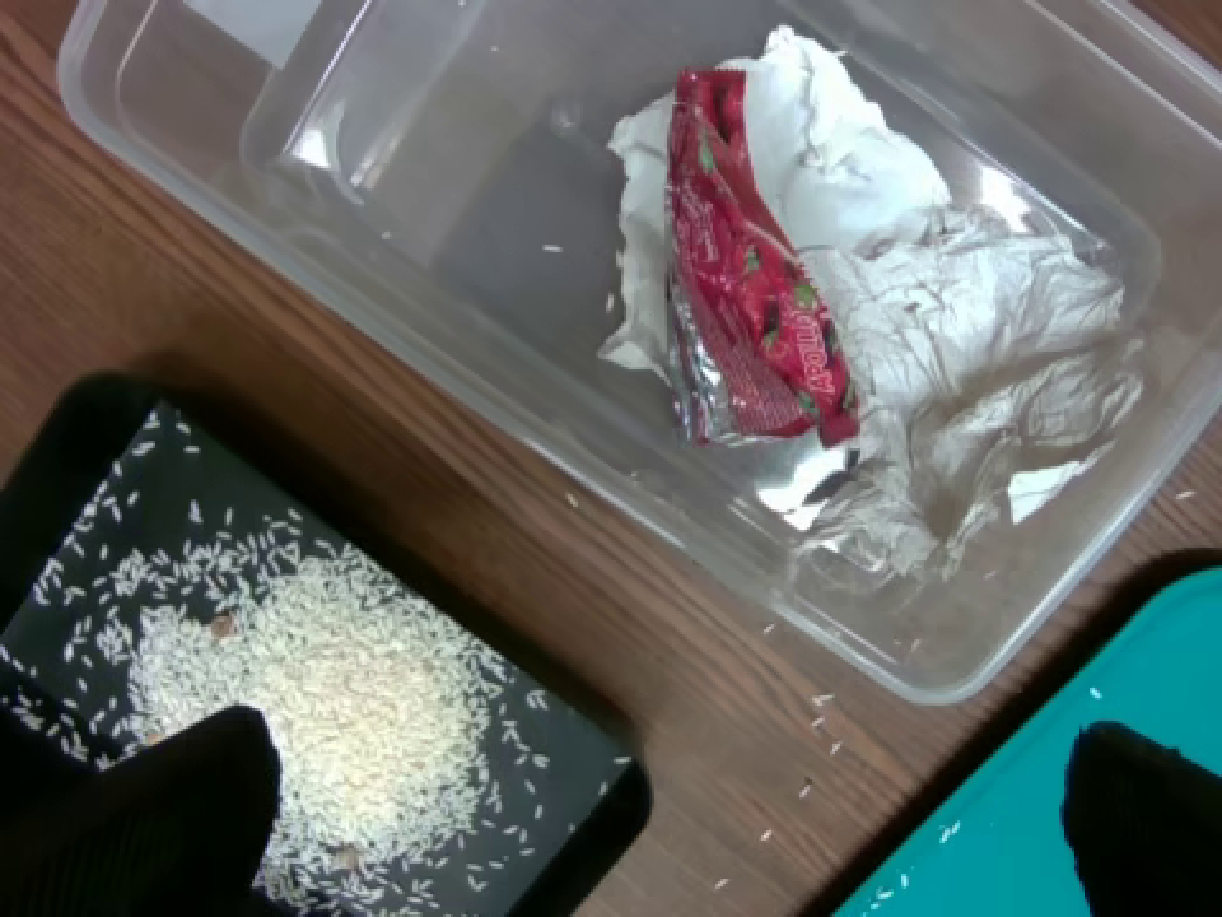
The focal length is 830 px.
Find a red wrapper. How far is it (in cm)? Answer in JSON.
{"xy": [759, 360], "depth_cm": 28.0}
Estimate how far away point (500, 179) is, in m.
0.32
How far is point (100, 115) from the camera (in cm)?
22.8
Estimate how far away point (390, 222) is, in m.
0.33
